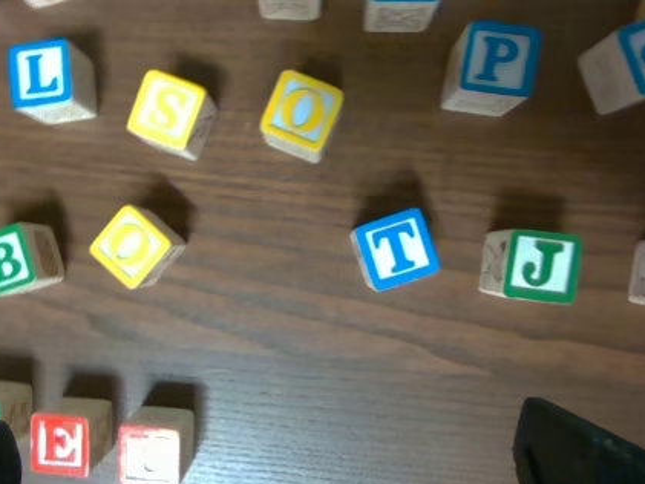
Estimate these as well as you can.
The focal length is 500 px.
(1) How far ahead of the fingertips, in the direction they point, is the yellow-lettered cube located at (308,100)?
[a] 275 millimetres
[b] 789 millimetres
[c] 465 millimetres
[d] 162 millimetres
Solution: [d] 162 millimetres
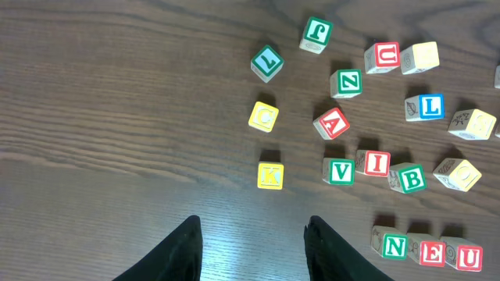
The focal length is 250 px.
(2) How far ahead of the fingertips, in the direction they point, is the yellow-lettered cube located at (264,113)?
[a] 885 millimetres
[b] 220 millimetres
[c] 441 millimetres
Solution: [b] 220 millimetres
